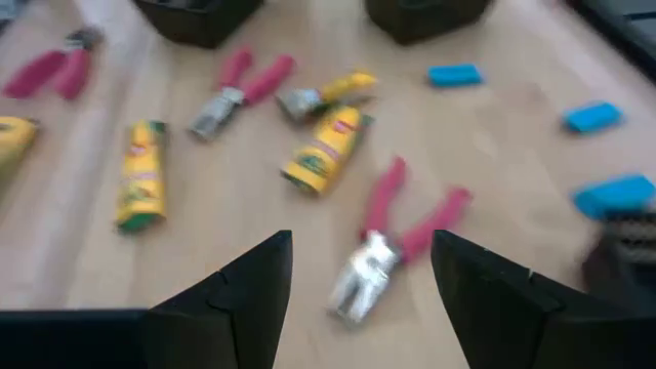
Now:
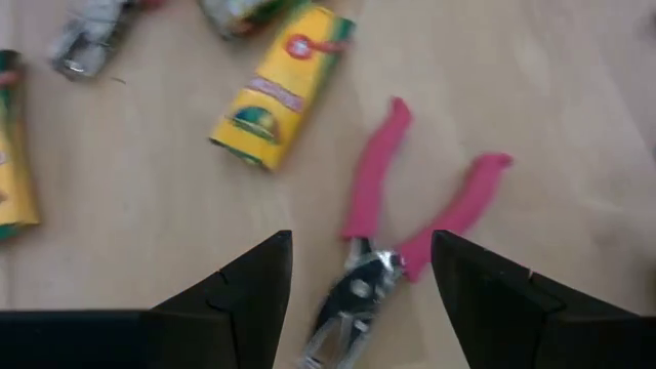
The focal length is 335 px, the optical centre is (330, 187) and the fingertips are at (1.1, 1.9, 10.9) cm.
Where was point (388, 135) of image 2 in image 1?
[392, 176]
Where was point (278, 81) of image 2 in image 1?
[327, 143]
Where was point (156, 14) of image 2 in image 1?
[250, 110]
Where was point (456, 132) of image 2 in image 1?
[437, 180]
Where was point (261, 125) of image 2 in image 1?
[315, 166]
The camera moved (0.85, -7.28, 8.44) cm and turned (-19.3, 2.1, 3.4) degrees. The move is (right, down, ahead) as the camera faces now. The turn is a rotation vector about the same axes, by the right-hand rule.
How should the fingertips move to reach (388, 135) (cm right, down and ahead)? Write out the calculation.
In image 1: (392, 176)
Lens distortion: small
Without the rotation = (392, 176) rotated by (19.3, -2.1, -3.4) degrees = (379, 54)
Parallax in y = 54 - 135 = -81 px
Pixels from centre = 54 - 187 = -133 px
Depth = (focal length × move down - pixels from centre × move ahead) / parallax = (335 × (-7.28) - (-133) × 8.44) / (-81) = (-2438.8 - (-1122.52)) / (-81) = -1316.28 / (-81) = 16.3 cm
Right of the camera = (x - centre x) × depth / focal length = (388 - 330) × 16.3 / 335 = 2.8 cm
Down from the camera = (y - centre y) × depth / focal length = (135 - 187) × 16.3 / 335 = -2.5 cm
Offset = (right, down, depth) - fingertips = (2.8, -2.5, 16.3) - (1.1, 1.9, 10.9) = (1.7, -4.4, 5.4) cm
If I closed now, would that point be between the fingertips? no
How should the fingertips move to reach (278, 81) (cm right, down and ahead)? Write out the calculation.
In image 1: (327, 143)
Lens distortion: small
Without the rotation = (327, 143) rotated by (19.3, -2.1, -3.4) degrees = (307, 19)
Parallax in y = 19 - 81 = -62 px
Pixels from centre = 19 - 187 = -168 px
Depth = (focal length × move down - pixels from centre × move ahead) / parallax = (335 × (-7.28) - (-168) × 8.44) / (-62) = (-2438.8 - (-1417.92)) / (-62) = -1020.88 / (-62) = 16.5 cm
Right of the camera = (x - centre x) × depth / focal length = (278 - 330) × 16.5 / 335 = -2.6 cm
Down from the camera = (y - centre y) × depth / focal length = (81 - 187) × 16.5 / 335 = -5.2 cm
Offset = (right, down, depth) - fingertips = (-2.6, -5.2, 16.5) - (1.1, 1.9, 10.9) = (-3.7, -7.1, 5.6) cm
If I closed now, would that point be between the fingertips? no
